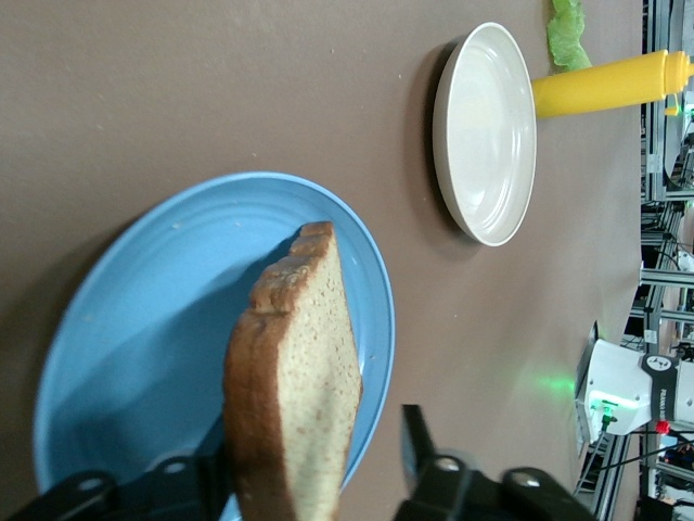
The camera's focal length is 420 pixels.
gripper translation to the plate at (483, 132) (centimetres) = 13.9 right, 16.9 up and 26.0 forward
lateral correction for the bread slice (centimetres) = 1.0 left
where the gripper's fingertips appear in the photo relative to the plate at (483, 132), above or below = below
